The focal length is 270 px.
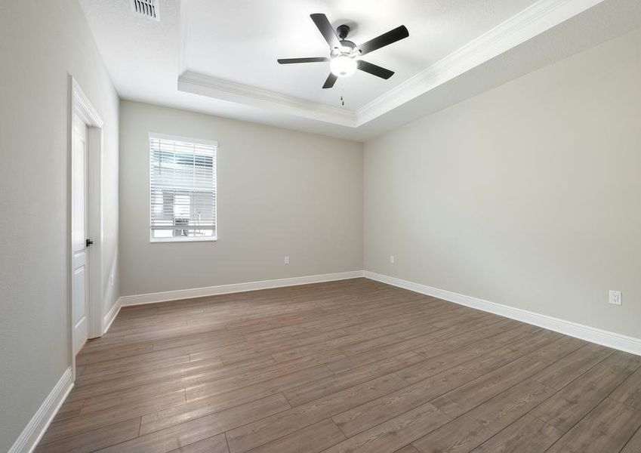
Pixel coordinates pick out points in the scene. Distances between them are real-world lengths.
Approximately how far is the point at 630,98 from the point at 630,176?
0.68 metres

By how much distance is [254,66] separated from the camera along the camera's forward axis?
3.30m

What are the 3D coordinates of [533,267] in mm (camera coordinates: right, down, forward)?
(2379, 460, 3072)

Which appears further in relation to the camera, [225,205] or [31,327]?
[225,205]

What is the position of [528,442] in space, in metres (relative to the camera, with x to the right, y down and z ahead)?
(1.06, 1.11, 1.41)

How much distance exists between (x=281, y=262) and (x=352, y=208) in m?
1.79

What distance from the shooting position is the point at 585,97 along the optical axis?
8.71 feet

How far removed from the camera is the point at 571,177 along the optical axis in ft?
9.04

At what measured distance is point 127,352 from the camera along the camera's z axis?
7.81 feet

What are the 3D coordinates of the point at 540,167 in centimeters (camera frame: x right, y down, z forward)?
(240, -64, 299)

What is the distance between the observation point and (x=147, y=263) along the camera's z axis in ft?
12.4

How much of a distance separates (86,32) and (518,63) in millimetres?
3983

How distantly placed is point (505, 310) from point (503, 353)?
1.13 metres

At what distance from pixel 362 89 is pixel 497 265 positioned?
9.55 feet

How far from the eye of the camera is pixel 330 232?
523 centimetres

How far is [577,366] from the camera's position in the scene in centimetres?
216

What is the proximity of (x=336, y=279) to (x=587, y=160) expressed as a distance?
3832mm

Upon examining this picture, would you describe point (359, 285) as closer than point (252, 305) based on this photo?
No

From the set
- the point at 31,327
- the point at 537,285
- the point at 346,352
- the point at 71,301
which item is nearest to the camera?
the point at 31,327

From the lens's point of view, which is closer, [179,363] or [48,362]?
[48,362]

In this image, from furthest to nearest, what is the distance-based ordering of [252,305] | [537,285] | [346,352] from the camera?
[252,305]
[537,285]
[346,352]

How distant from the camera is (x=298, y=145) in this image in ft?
16.0

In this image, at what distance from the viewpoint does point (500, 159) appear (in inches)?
132
